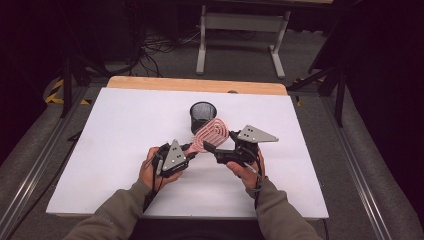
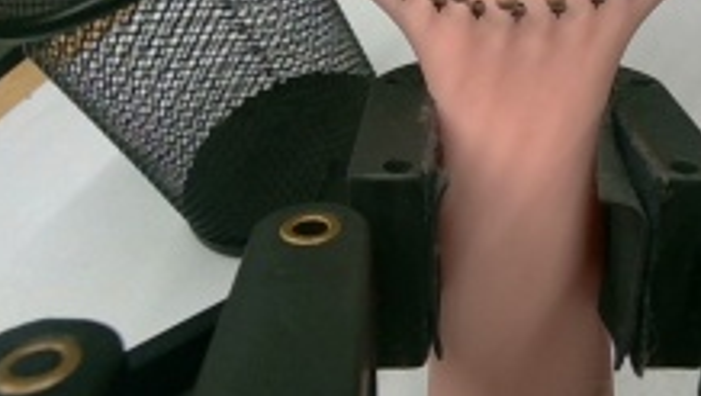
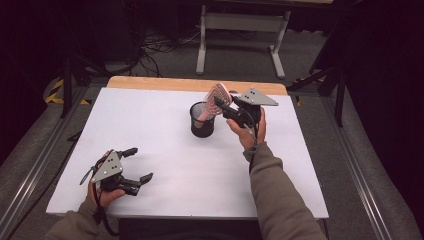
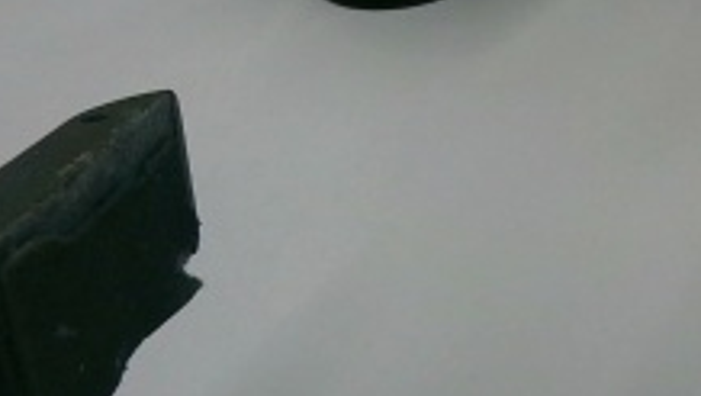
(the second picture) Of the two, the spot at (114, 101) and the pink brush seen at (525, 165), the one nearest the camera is the pink brush seen at (525, 165).
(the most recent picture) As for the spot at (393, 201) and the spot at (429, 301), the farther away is the spot at (393, 201).
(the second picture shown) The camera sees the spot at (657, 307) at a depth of 7.4cm.
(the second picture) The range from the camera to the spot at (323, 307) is 6.6cm.
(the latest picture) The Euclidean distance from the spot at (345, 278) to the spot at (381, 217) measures 2.4cm.
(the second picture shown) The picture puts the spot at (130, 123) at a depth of 21.0cm.
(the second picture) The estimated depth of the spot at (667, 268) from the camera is 7.3cm.
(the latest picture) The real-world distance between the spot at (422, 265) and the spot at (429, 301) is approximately 1.2cm.
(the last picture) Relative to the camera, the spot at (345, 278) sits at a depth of 19.3cm.
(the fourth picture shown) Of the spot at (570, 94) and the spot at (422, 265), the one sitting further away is the spot at (570, 94).
